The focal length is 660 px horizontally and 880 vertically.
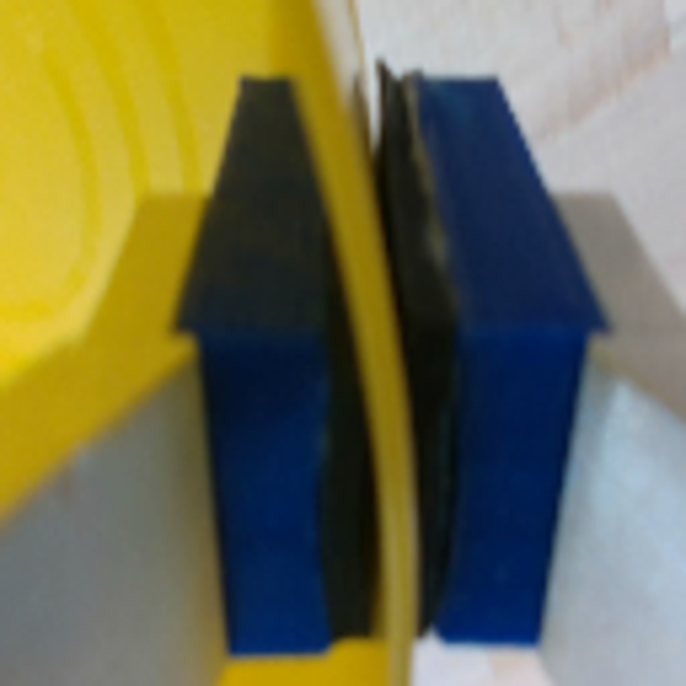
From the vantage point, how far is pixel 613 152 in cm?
34.0

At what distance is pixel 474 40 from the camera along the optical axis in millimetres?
324

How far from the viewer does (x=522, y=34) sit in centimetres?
32.2

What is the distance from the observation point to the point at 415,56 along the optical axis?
0.33 m

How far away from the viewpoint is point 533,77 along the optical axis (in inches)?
12.92

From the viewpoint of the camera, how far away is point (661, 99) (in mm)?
331

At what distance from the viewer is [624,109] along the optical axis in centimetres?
33.3
